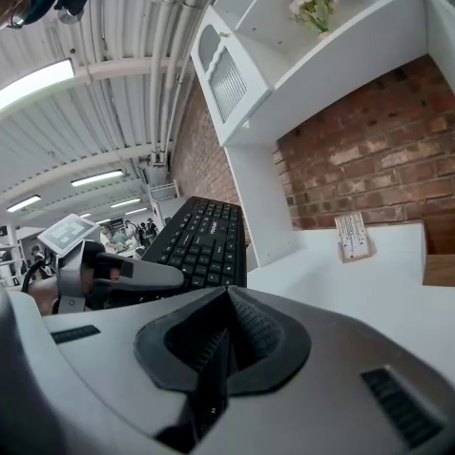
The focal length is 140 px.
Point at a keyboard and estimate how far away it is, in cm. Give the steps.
Pixel: (201, 241)
Edge pixels: (150, 247), (244, 239)
Size in the image = √((244 - 150)² + (247 - 239)²) = 94 px
Actual size ≈ 16.1 cm
Depth = focal length × actual size / size in the image = 140 × 16.1 / 94 = 24.0 cm
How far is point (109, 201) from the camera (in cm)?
360.7
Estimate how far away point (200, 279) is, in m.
0.178
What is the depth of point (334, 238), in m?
0.465
